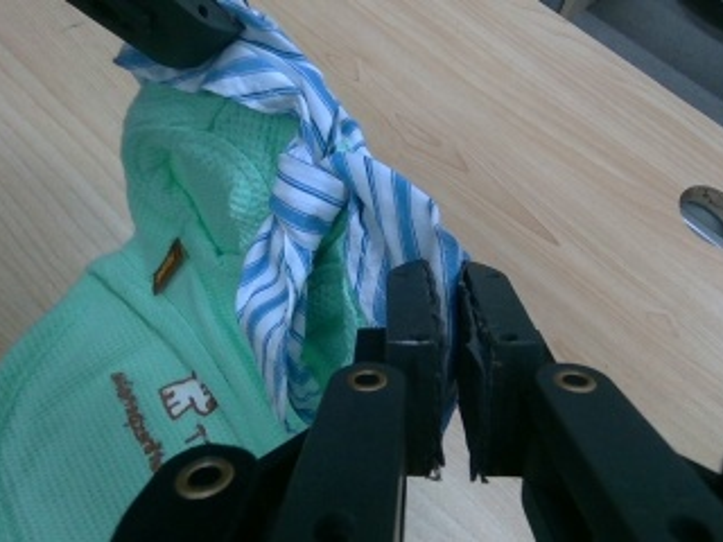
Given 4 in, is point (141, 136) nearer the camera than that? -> No
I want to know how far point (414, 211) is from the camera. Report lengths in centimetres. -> 9.2 cm
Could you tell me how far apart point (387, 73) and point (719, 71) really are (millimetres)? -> 1255 mm
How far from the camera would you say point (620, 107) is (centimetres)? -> 33.5 cm
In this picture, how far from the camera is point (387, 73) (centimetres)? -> 33.1 cm
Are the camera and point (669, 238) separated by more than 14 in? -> No
